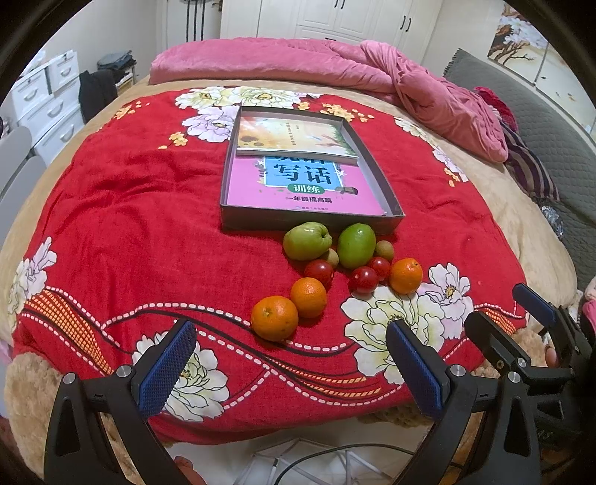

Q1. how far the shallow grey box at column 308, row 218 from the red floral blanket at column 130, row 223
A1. Approximately 215 millimetres

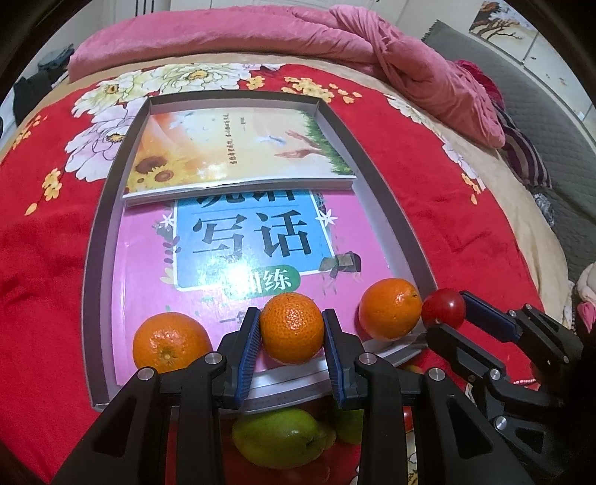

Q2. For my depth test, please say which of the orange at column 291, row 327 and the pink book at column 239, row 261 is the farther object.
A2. The pink book

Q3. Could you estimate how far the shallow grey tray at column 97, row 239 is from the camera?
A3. Approximately 107 millimetres

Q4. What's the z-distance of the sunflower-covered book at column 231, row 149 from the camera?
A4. Approximately 189 millimetres

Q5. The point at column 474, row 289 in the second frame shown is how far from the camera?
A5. Approximately 193 millimetres

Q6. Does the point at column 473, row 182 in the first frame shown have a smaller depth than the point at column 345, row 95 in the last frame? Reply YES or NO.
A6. NO

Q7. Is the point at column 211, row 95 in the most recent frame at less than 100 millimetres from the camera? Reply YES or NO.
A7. NO

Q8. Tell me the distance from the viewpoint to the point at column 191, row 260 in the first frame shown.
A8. Approximately 218 millimetres

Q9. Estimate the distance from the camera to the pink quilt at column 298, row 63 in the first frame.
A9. Approximately 585 millimetres

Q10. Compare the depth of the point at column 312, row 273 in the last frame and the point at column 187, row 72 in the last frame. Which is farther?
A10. The point at column 187, row 72 in the last frame

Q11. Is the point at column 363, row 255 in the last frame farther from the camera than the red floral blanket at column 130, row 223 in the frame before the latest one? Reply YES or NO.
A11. NO

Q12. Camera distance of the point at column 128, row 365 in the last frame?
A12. Approximately 99 millimetres

